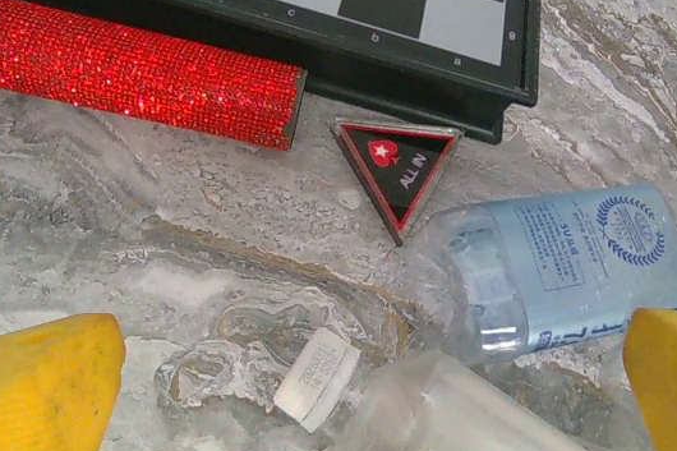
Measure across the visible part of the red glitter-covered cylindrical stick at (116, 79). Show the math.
True size ≈ 3.7 cm
Opposite edges: (110, 112), (128, 27)
Size in the image = √((128 − 110)² + (112 − 27)²) = 87 px
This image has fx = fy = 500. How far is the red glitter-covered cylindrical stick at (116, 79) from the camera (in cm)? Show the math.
Distance from the camera = focal length × true size / size in the image = 500 × 3.7 / 87 = 21.3 cm
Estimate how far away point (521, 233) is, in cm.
18.2
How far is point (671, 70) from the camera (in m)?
0.317
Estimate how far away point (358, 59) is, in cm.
22.5
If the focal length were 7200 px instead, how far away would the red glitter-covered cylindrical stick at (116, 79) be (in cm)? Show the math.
Distance from the camera = focal length × true size / size in the image = 7200 × 3.7 / 87 = 306.2 cm
